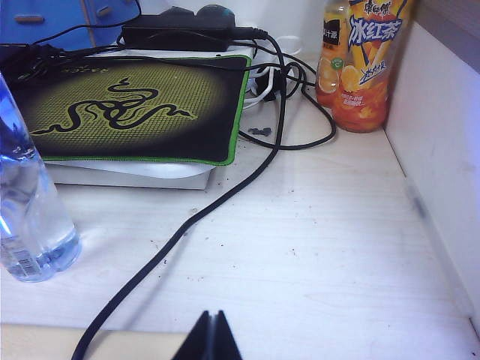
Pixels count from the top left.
- TCP lateral offset to the bottle at <39, 244>: left 14 centimeters
- the bottle at <39, 244> z distance from camera: 24 centimeters
